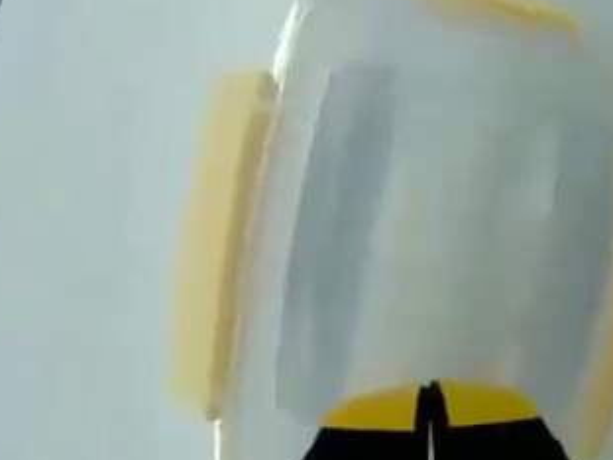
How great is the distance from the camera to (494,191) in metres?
0.185

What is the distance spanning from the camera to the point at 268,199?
8.02 inches

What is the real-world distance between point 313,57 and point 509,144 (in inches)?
4.27

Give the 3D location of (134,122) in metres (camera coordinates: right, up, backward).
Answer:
(-0.100, 0.056, -0.216)

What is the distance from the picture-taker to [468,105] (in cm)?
18.5

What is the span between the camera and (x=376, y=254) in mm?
196

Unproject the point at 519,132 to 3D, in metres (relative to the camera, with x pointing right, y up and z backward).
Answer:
(0.104, 0.048, -0.181)

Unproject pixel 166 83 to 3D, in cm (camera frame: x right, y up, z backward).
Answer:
(-8.2, 7.7, -21.2)

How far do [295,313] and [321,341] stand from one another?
18mm

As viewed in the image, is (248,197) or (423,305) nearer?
(248,197)

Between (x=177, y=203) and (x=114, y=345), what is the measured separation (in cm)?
9.6

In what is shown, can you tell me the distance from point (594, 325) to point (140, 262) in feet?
0.816

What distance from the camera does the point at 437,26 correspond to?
0.185 metres

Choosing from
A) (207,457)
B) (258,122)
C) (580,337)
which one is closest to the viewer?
(258,122)

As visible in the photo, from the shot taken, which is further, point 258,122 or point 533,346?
point 533,346

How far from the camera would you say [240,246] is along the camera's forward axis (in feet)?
0.407

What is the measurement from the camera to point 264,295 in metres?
0.206

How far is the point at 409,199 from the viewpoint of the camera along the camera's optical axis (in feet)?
0.630

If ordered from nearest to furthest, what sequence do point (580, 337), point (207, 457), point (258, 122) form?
point (258, 122), point (580, 337), point (207, 457)

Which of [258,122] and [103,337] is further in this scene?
[103,337]

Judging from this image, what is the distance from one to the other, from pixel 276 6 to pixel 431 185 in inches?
4.95

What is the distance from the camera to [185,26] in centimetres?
20.9

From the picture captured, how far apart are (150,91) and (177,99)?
2.0 centimetres
